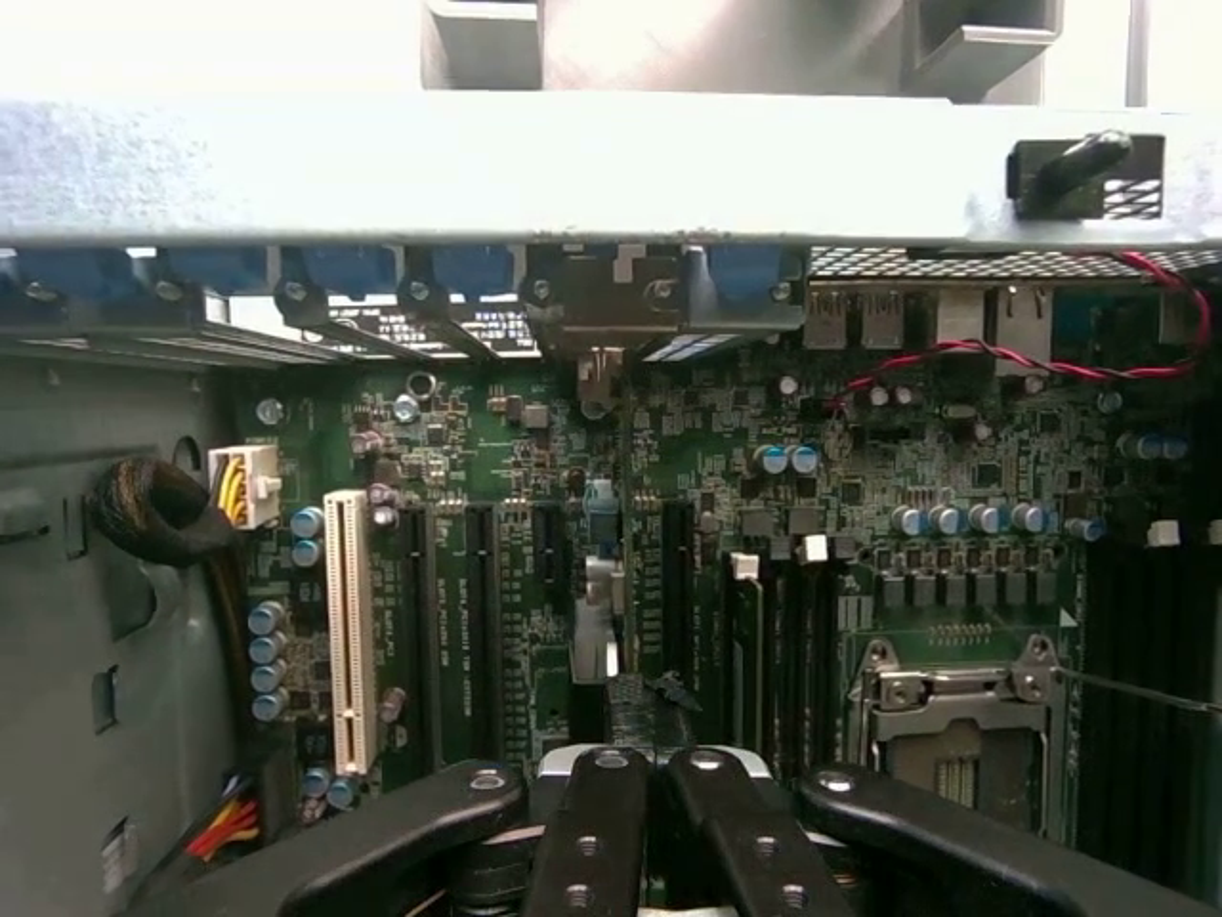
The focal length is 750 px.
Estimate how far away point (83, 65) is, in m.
0.239
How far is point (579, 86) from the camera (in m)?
0.247
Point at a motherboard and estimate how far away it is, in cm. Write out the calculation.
Position in the image: (829, 545)
Edges: (250, 546), (1082, 567)
Size in the image = √((1082 − 250)² + (567 − 546)²) = 832 px
Actual size ≈ 27.3 cm
Distance from the camera = focal length × actual size / size in the image = 750 × 27.3 / 832 = 24.6 cm
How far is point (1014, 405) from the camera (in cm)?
24.5
